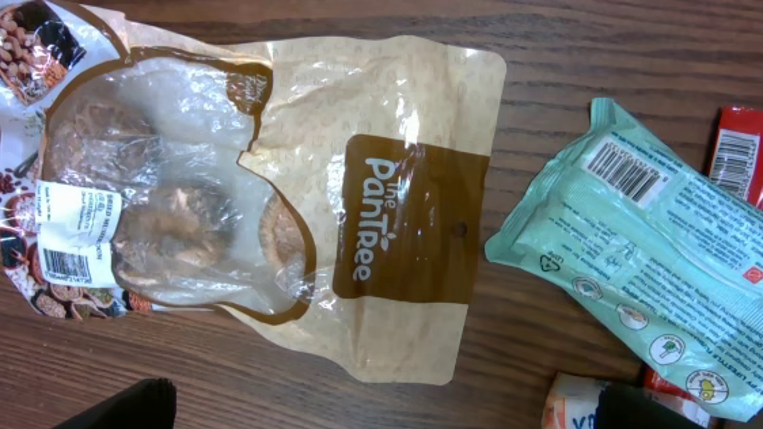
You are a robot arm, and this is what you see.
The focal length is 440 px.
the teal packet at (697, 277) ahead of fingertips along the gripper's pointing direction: 7 centimetres
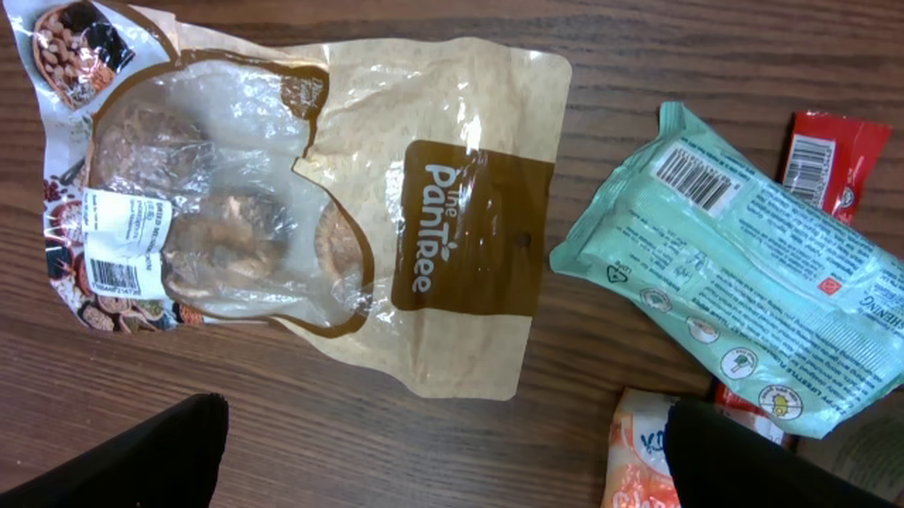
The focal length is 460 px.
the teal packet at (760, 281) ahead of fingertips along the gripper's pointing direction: 8 centimetres
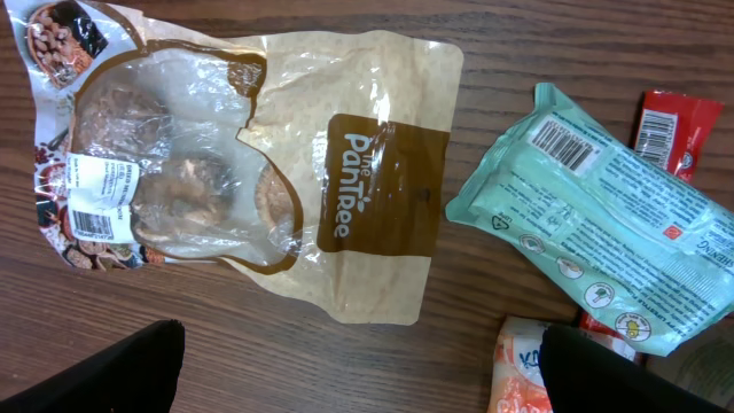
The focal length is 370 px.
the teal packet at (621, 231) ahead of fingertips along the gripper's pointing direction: 8 centimetres
